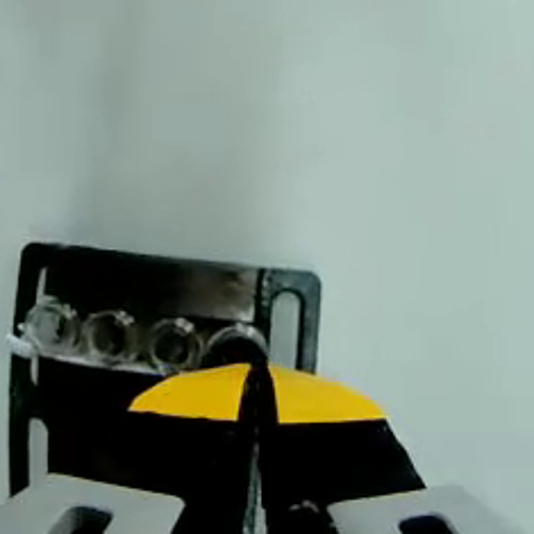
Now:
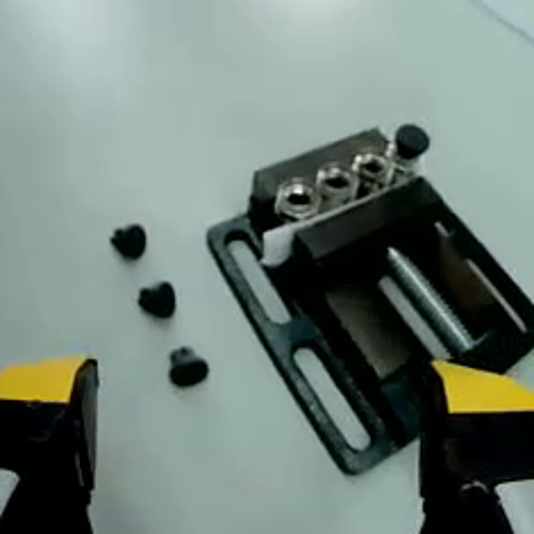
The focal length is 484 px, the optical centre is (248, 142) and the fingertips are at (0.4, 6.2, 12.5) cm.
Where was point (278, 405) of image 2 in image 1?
[0, 443]
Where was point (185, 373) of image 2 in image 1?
out of view
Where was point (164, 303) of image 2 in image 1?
out of view
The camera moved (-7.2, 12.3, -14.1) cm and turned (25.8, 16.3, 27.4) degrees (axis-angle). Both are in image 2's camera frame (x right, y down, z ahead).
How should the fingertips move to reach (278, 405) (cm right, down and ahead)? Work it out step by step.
Same point in image 1: (0, 443)
Lens distortion: too large to triangulate
Depth by eye: about 19.8 cm
Right of the camera: about 1.3 cm
Down from the camera: about 12.0 cm
Offset = (right, down, depth) - fingertips = (1.3, 12.0, 19.8) - (0.4, 6.2, 12.5) = (0.9, 5.8, 7.3) cm
Between the fingers? no
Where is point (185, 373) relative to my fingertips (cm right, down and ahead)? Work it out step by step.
Same point in image 1: out of view, so can't triangulate
Depth by eye: about 19.8 cm
Right of the camera: about -2.9 cm
Down from the camera: about 10.3 cm
Offset = (right, down, depth) - fingertips = (-2.9, 10.3, 19.8) - (0.4, 6.2, 12.5) = (-3.3, 4.1, 7.3) cm
Between the fingers? no
